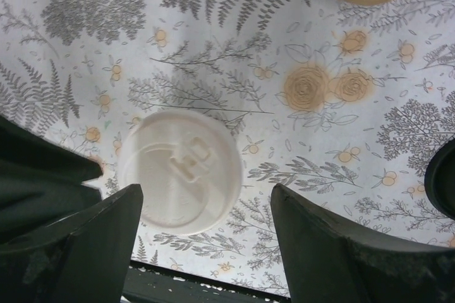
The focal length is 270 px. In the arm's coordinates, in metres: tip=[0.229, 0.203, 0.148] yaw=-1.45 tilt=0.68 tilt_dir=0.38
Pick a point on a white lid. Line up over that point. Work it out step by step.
White lid: pixel (181, 159)
Spot straight below the gripper: (213, 175)
Error right in the image: about -0.022 m
Error up in the image: about 0.009 m
Image right, in the arm's axes = (cos(yaw), sin(yaw)) = (cos(-1.45), sin(-1.45)) = (0.121, -0.993)
Image up, in the arm's axes = (-sin(yaw), cos(yaw)) = (0.993, 0.121)
Move = error right * image right + error up * image up = -0.022 * (0.121, -0.993) + 0.009 * (0.993, 0.121) = (0.006, 0.023) m
New position = tip + move = (0.229, 0.203) + (0.006, 0.023) = (0.235, 0.226) m
Distance to move = sqrt(0.006^2 + 0.023^2) = 0.024 m
Lined up to begin with (within 0.02 m)? 0.024 >= 0.02, so no
